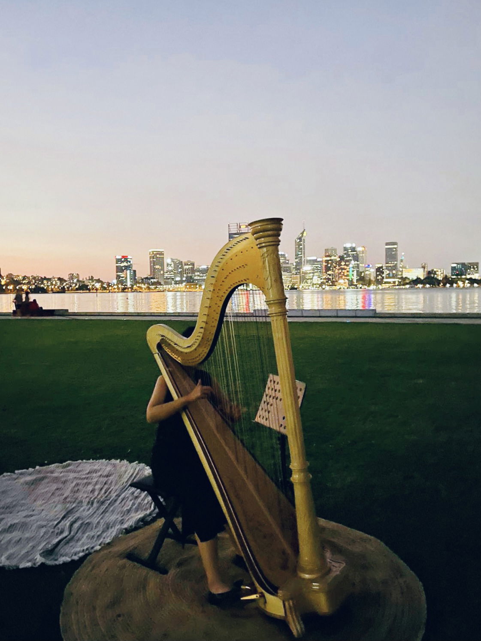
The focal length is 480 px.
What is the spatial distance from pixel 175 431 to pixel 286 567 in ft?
2.99

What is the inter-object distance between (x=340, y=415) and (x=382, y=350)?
4.69 meters

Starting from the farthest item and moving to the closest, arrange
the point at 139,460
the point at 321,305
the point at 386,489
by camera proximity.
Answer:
1. the point at 321,305
2. the point at 139,460
3. the point at 386,489

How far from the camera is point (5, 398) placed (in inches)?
270

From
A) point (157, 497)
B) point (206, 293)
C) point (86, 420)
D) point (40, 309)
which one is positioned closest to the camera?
point (206, 293)

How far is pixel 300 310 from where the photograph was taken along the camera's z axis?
63.4ft

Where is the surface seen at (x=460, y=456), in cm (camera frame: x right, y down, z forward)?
(196, 122, 430)

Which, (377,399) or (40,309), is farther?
(40,309)

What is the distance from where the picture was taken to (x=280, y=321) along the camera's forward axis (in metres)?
1.89

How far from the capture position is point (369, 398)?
20.7ft

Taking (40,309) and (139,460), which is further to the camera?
(40,309)

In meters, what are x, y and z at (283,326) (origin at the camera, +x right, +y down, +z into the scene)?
(0.17, 0.02, 1.89)

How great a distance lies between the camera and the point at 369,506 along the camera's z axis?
351 centimetres

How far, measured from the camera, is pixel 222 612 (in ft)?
7.64

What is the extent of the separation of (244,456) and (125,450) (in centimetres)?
230

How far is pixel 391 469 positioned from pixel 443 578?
4.62 ft

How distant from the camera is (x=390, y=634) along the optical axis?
2.17 metres

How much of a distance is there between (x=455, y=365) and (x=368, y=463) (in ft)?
15.1

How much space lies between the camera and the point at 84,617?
2.36 meters

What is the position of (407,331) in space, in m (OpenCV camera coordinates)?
(4.48, 0.29, 12.94)

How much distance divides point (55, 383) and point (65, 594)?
5.59 meters

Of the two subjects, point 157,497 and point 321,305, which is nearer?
point 157,497

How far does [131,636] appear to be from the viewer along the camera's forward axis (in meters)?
2.22
